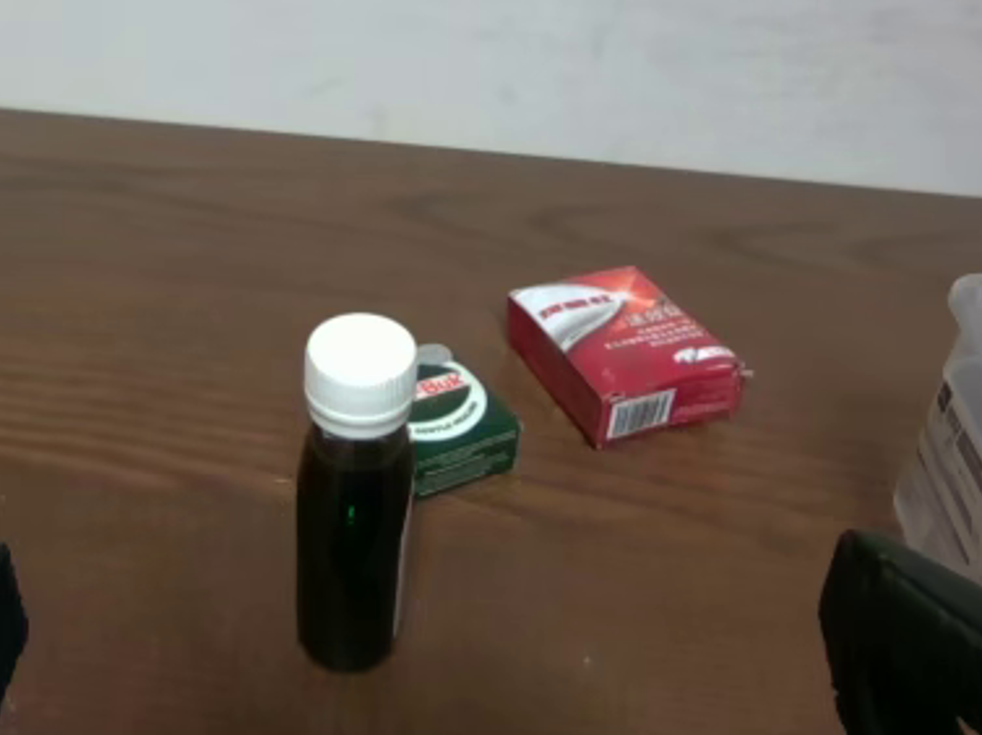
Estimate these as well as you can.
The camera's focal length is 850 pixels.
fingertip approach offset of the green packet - 20 centimeters
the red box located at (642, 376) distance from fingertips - 27 centimeters
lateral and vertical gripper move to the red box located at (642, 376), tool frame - 10 centimeters right, 12 centimeters down
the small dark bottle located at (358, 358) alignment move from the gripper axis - 1 centimeter left, 4 centimeters down
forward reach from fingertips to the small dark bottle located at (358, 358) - 11 centimeters
